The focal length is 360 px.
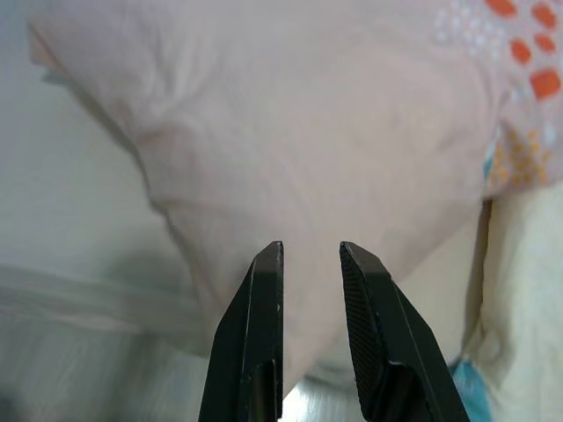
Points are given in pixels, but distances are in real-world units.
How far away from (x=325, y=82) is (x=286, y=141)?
5.5 cm

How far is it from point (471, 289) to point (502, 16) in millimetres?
254

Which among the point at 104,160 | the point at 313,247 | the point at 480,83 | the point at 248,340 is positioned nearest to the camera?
the point at 248,340

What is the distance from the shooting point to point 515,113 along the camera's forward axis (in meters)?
0.281

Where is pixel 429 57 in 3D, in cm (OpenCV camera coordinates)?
(11.3, -11.5, 27.3)

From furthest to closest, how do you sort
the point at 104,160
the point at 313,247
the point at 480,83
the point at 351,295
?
the point at 104,160 → the point at 480,83 → the point at 313,247 → the point at 351,295

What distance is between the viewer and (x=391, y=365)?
0.069 m

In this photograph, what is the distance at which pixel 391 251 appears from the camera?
25.9 centimetres

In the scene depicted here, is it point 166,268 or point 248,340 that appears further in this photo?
point 166,268

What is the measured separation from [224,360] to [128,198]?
1.103 feet

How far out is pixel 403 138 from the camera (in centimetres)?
25.9

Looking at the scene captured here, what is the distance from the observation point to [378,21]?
28.0cm

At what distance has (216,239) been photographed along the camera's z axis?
0.259 meters

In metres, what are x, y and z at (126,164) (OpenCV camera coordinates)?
(-0.168, -0.045, 0.382)

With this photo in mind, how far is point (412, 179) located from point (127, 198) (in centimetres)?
27.9

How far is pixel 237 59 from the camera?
0.877ft

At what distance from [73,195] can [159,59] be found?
0.611 ft

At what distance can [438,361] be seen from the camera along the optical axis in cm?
6.9

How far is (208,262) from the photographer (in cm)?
26.8

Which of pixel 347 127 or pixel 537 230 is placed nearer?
pixel 347 127

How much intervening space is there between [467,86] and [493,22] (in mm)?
70

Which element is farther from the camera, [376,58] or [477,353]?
[477,353]

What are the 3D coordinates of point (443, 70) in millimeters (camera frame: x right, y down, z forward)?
(123, -104, 272)
